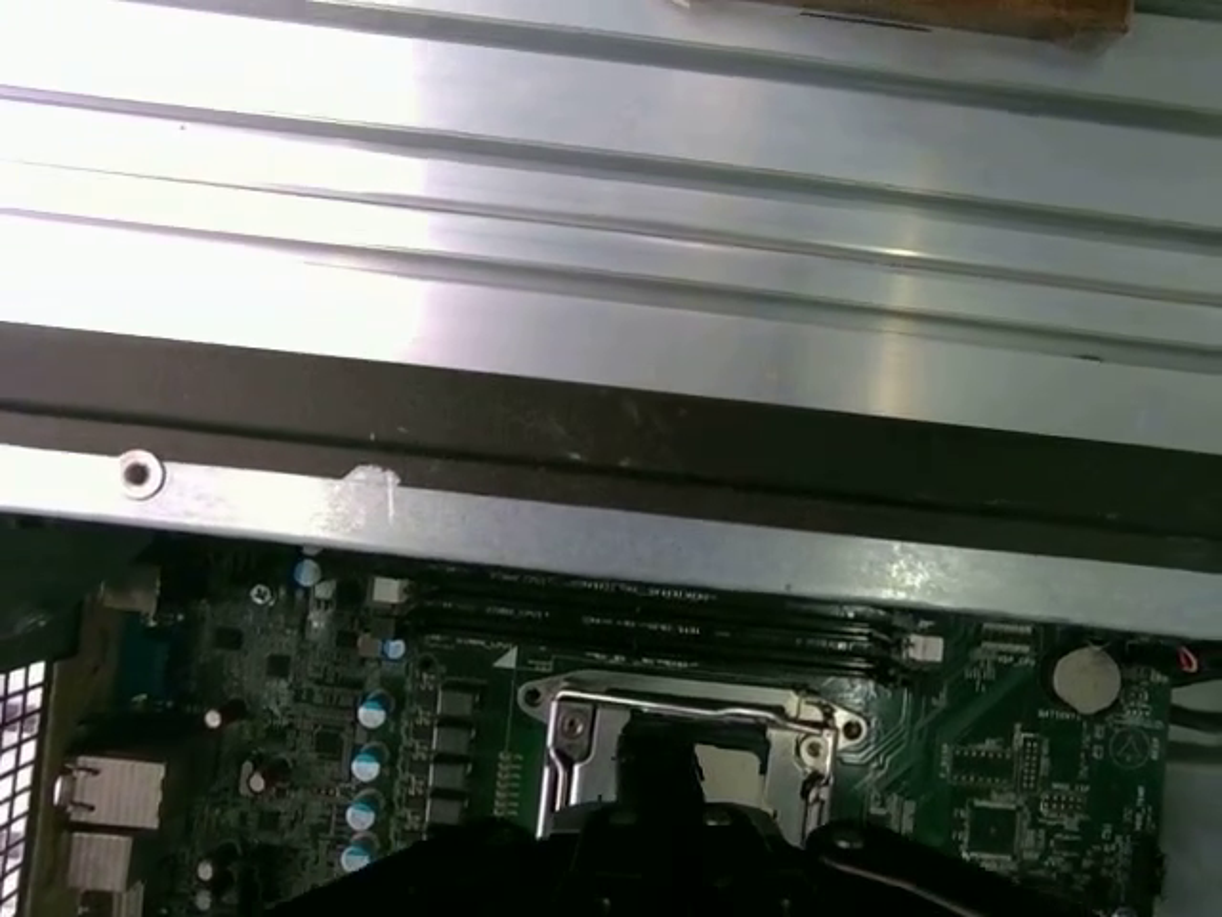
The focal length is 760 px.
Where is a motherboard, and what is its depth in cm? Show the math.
Pixel: (367, 705)
Edge pixels: (100, 724), (1163, 772)
Apparent size = sqrt((1163 - 100)^2 + (772 - 724)^2) = 1064 px
Physical size ≈ 30.5 cm
Distance = focal length * physical size / apparent size = 760 * 30.5 / 1064 = 21.8 cm
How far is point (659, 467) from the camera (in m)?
0.07
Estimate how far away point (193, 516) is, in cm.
7.3
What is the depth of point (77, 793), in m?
0.19
